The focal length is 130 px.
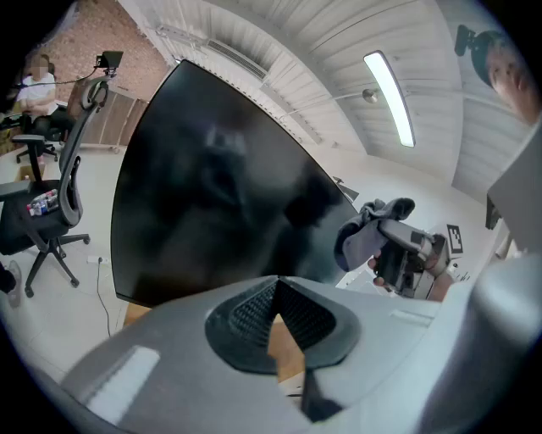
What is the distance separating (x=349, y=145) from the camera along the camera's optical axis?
2626 millimetres

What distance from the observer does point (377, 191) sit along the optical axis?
1.704 metres

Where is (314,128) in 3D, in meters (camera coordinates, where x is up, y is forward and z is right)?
(2.455, 3.137, 1.189)

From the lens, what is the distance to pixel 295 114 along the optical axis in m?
2.966

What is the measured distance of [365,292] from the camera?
665mm

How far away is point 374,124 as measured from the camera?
1.532 m

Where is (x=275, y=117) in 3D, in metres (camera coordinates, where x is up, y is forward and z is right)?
(3.550, 4.003, 0.108)

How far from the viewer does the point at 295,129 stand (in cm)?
392.8

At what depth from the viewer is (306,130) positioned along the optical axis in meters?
3.279

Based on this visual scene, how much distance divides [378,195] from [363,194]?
0.247 m

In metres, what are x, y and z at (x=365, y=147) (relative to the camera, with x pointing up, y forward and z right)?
(1.344, 2.065, 1.857)

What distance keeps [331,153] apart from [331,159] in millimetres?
303

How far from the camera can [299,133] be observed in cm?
408.5

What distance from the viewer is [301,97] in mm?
2154
